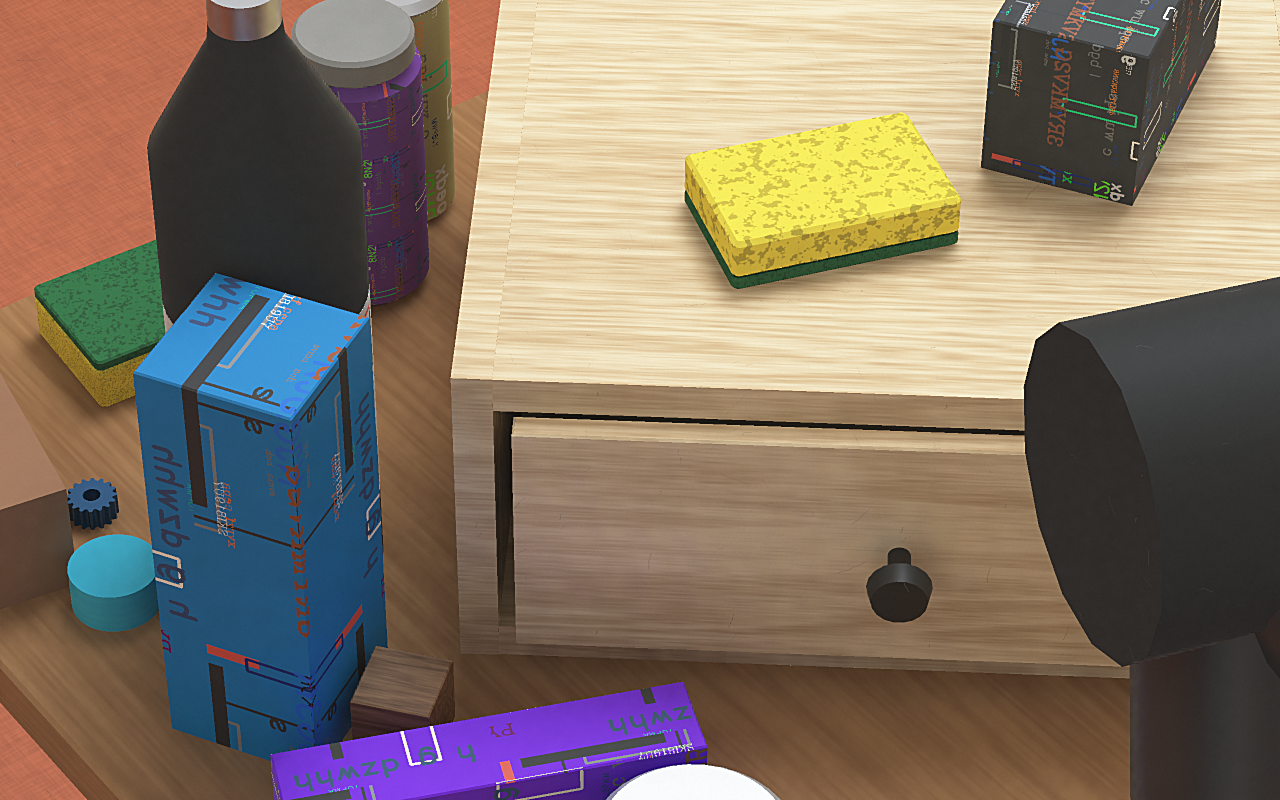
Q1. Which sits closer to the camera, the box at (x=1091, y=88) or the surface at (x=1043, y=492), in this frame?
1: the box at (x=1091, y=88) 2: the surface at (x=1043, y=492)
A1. 2

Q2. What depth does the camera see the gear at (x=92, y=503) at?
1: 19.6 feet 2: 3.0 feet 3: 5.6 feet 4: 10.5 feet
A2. 3

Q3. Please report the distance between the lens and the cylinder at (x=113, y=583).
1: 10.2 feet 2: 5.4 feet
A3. 2

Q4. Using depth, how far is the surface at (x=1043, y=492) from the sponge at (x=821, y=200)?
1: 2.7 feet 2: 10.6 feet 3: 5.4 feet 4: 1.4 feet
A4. 4

